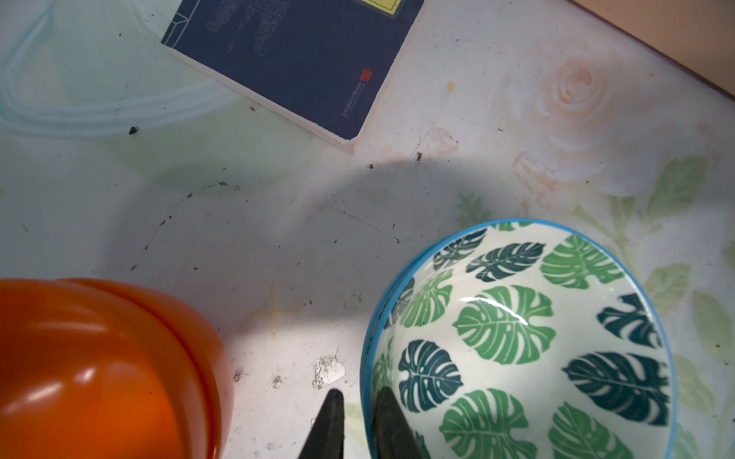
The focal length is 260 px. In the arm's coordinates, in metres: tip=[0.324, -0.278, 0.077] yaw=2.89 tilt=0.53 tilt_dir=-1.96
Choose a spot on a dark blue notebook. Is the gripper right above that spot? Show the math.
Dark blue notebook: pixel (310, 53)
Going straight down, the gripper lands at: (361, 386)
Error right in the image ≈ -0.026 m
Error up in the image ≈ 0.153 m
Image right, in the arm's axes = (cos(yaw), sin(yaw)) = (cos(2.89), sin(2.89)) = (-0.969, 0.249)
Image up, in the arm's axes = (-sin(yaw), cos(yaw)) = (-0.249, -0.969)
Move = error right · image right + error up · image up = -0.026 · (-0.969, 0.249) + 0.153 · (-0.249, -0.969) = (-0.013, -0.155) m
Target = tip + move = (0.324, -0.278) + (-0.013, -0.155) = (0.311, -0.433) m
Length of the move = √((-0.013)² + (-0.155)²) = 0.156 m
Lined up (within 0.02 m)? 0.156 ≥ 0.02, so no
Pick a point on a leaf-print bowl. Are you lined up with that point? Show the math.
Leaf-print bowl: pixel (516, 346)
Going straight down, the gripper lands at: (361, 386)
Error right in the image ≈ 0.086 m
Error up in the image ≈ 0.000 m
Image right, in the arm's axes = (cos(yaw), sin(yaw)) = (cos(2.89), sin(2.89)) = (-0.969, 0.249)
Image up, in the arm's axes = (-sin(yaw), cos(yaw)) = (-0.249, -0.969)
Move = error right · image right + error up · image up = 0.086 · (-0.969, 0.249) + 0.000 · (-0.249, -0.969) = (-0.083, 0.021) m
Target = tip + move = (0.324, -0.278) + (-0.083, 0.021) = (0.241, -0.257) m
Length of the move = √((-0.083)² + 0.021²) = 0.086 m
Lined up (within 0.02 m)? 0.086 ≥ 0.02, so no
